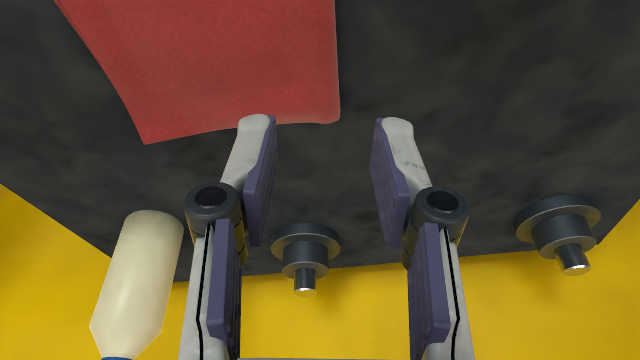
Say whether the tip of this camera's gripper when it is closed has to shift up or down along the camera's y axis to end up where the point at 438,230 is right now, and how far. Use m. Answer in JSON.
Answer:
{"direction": "down", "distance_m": 0.018}

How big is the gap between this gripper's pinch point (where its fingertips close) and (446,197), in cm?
4.8

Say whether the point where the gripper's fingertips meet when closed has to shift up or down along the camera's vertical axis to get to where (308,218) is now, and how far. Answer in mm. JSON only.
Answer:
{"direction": "down", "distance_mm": 47}

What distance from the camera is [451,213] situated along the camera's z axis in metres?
0.10

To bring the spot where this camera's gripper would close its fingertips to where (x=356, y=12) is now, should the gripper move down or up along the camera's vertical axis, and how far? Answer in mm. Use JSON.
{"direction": "up", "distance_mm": 91}

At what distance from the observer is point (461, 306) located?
8.7 centimetres

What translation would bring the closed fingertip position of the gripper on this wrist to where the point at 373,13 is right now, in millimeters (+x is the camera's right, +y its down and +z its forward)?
(29, -91, 81)

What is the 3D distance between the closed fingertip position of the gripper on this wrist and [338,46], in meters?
0.12

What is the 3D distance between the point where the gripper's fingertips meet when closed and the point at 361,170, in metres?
0.20

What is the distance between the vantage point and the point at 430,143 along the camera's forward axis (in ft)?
1.01

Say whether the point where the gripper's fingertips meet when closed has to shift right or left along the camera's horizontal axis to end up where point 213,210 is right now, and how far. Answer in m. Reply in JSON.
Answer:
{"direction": "left", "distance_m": 0.030}

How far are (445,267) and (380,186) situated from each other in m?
0.05

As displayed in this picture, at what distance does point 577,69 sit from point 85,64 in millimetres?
323

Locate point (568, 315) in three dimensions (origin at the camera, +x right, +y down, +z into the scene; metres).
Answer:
(0.298, 0.163, 0.451)

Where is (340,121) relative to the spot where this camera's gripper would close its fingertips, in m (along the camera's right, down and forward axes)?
(0.014, -0.039, 0.150)

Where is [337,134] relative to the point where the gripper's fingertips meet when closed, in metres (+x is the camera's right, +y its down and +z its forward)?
(0.012, -0.031, 0.162)

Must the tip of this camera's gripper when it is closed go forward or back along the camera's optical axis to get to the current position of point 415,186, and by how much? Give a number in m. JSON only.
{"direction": "back", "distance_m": 0.025}

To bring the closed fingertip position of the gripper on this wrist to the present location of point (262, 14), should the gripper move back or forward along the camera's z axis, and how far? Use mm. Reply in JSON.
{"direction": "forward", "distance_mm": 76}

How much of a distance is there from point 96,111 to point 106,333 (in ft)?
0.60

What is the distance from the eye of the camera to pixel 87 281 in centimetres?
60.4
